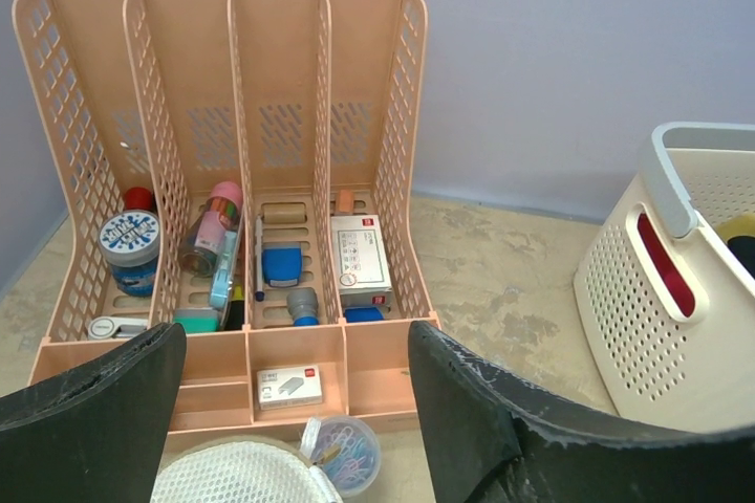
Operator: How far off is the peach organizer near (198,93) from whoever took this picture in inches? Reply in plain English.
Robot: In this image, the depth of the peach organizer near (198,93) is roughly 18.8 inches.
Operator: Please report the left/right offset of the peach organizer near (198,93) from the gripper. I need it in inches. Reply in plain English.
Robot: The arm's lateral step to align the jaws with the peach organizer near (198,93) is 4.7 inches to the left.
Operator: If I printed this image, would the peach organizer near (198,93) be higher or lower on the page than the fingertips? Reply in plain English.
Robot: In the image, the peach organizer near (198,93) appears higher than the fingertips.
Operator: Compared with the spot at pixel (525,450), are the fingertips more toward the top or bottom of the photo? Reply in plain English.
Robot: The fingertips are closer to the top edge than the spot at pixel (525,450).
